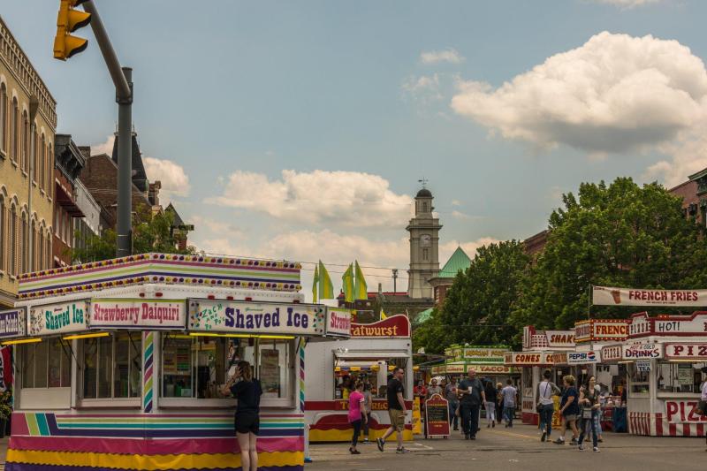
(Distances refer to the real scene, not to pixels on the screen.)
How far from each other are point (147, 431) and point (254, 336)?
194 centimetres

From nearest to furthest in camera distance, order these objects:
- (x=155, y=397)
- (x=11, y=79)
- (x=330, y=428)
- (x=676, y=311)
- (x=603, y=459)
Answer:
1. (x=155, y=397)
2. (x=603, y=459)
3. (x=330, y=428)
4. (x=11, y=79)
5. (x=676, y=311)

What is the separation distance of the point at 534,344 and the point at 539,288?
16046 mm

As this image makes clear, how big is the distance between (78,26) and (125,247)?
521 centimetres

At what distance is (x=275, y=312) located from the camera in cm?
1764

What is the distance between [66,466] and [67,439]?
1.32ft

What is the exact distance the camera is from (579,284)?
207 ft

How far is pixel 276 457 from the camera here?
59.7 feet

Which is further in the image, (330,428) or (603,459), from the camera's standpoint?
(330,428)

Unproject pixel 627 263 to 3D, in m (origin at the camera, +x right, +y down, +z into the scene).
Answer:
(13.33, 1.38, 62.50)

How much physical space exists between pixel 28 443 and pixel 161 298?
4.03 m

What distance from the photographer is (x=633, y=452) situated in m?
27.5

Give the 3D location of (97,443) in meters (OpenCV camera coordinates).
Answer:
(-3.55, 2.88, 17.78)

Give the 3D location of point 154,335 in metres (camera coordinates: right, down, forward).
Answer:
(-2.67, 1.34, 17.20)

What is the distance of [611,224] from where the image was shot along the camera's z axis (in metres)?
62.8

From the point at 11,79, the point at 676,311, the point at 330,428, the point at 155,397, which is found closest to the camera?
the point at 155,397

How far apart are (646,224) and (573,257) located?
13.8 ft

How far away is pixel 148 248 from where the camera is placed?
42.4 meters

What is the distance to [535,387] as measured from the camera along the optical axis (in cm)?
4831

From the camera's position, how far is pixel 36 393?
19.3 m

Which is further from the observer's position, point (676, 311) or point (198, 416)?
point (676, 311)

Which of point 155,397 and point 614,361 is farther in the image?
point 614,361

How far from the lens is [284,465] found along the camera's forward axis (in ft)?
60.1
